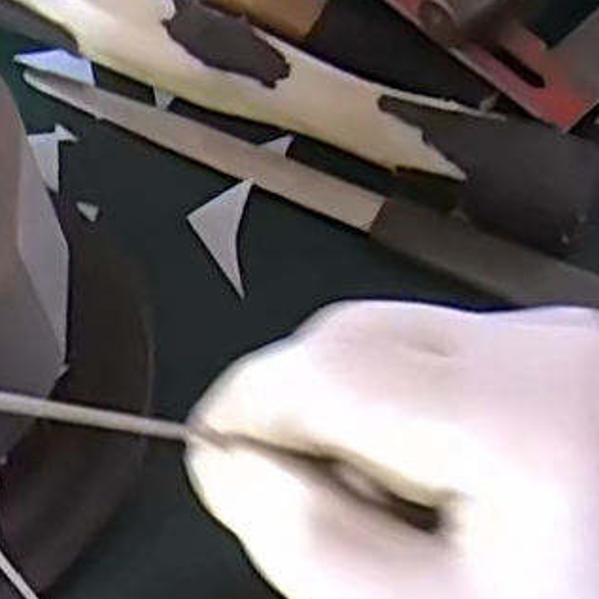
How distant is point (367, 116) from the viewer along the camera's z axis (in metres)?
0.43

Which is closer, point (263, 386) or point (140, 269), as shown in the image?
point (263, 386)

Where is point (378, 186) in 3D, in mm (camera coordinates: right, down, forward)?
(32, -46, 446)

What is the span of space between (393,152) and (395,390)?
0.23 m

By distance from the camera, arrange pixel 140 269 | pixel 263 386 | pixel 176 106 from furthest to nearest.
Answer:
pixel 176 106 > pixel 140 269 > pixel 263 386

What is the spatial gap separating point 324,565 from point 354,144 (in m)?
0.25

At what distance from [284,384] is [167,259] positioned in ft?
0.71

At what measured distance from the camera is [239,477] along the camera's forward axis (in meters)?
0.22

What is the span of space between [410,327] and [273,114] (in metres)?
0.24

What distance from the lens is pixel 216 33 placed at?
1.427 ft

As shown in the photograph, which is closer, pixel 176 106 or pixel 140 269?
pixel 140 269

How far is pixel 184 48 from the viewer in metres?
0.44

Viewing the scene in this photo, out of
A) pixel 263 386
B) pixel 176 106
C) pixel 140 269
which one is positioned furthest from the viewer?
pixel 176 106

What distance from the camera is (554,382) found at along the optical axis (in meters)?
0.20

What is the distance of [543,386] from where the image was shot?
203 mm

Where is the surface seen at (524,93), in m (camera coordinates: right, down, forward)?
(0.089, -0.082, 0.438)

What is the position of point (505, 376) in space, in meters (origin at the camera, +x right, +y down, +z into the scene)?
(0.038, 0.014, 0.205)

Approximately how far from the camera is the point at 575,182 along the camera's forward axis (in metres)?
0.42

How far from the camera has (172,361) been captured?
16.07 inches

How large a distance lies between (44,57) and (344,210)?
15.0 cm

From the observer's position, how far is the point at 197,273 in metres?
0.43

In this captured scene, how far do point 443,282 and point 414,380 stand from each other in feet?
0.74
